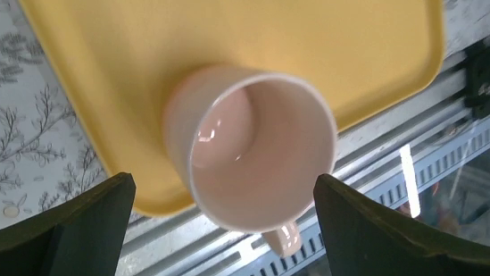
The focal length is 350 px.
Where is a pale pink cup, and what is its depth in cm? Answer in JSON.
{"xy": [250, 134], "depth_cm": 26.9}
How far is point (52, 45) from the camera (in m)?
0.207
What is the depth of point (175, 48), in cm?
23.5
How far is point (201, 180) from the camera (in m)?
0.246
